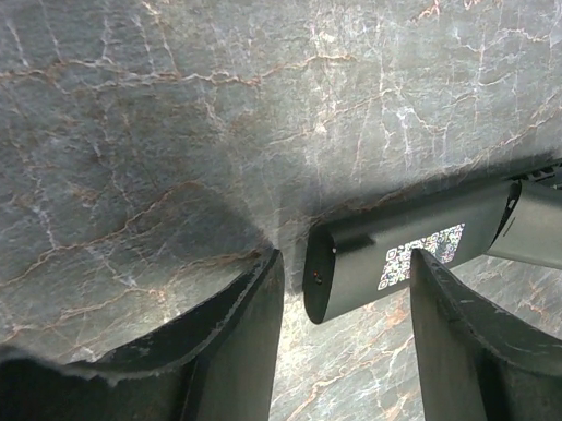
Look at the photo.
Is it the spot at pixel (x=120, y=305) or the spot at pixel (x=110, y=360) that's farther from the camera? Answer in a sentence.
I'd go with the spot at pixel (x=120, y=305).
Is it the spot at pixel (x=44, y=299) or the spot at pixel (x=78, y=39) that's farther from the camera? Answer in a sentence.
I'd go with the spot at pixel (x=44, y=299).
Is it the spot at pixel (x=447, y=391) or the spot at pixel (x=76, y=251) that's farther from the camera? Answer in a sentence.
I'd go with the spot at pixel (x=76, y=251).
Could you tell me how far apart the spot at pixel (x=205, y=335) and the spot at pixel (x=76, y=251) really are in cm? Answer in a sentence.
It's about 4.9cm.
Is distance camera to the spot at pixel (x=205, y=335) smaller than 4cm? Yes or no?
no
